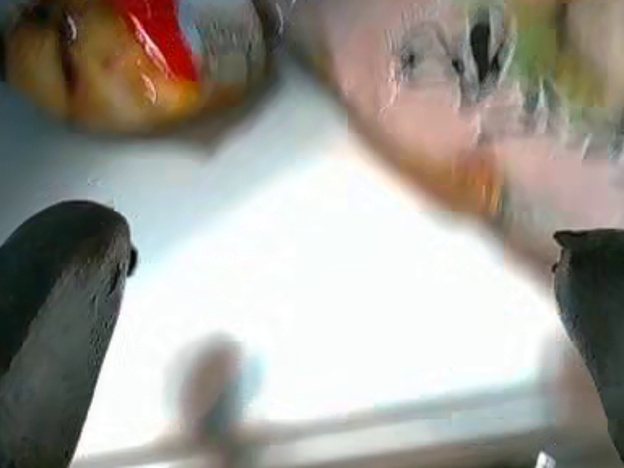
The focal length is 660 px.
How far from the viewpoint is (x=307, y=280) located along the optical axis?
0.528 feet

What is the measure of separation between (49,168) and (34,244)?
4.59 inches

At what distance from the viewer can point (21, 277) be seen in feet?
0.233

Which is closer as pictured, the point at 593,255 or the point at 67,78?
the point at 593,255

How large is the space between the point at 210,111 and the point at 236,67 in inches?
0.58

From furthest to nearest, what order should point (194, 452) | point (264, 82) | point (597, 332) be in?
point (264, 82) → point (194, 452) → point (597, 332)

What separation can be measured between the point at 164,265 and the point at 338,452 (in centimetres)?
6.2

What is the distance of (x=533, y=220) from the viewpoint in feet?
0.527

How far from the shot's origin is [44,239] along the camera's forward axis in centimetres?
7.9

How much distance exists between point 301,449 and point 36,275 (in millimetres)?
83

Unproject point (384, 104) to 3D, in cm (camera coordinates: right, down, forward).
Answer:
(2.0, -3.6, 18.3)

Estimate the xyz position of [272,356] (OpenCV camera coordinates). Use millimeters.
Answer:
(-9, 27, 149)

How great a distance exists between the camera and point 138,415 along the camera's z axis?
0.142 m

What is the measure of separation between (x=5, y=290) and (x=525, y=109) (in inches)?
5.35

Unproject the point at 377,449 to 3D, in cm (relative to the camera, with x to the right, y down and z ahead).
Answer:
(1.3, 4.4, 14.0)

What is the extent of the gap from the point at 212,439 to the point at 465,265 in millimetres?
70

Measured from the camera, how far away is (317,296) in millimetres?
158

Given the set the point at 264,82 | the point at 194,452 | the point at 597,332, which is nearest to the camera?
the point at 597,332

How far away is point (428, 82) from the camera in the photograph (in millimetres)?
180

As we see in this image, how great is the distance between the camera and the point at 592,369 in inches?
3.85

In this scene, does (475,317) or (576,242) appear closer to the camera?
(576,242)

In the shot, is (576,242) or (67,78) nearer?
(576,242)

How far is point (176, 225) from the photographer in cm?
17.2
